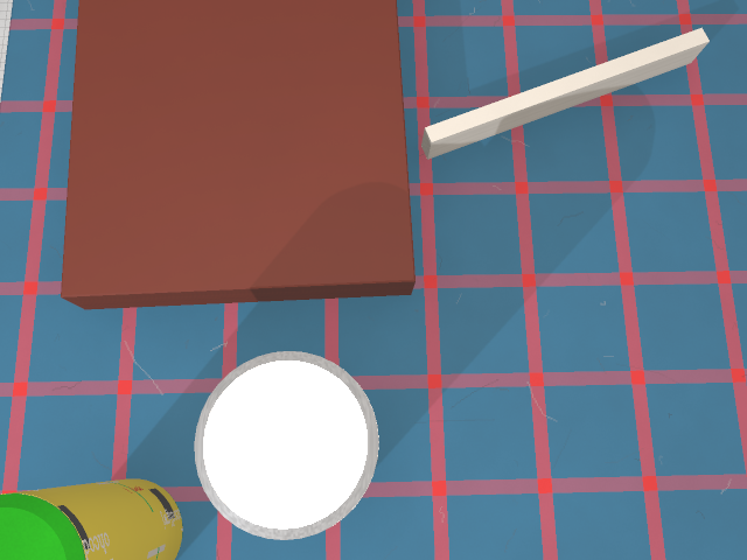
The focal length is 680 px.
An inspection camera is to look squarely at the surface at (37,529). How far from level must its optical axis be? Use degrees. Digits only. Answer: 90
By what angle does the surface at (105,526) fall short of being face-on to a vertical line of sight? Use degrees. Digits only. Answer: 90
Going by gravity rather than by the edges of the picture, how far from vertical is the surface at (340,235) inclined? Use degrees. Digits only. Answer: 90
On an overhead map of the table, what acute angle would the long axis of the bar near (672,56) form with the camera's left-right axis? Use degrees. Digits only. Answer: 22
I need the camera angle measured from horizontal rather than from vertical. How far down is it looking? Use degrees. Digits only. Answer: 76
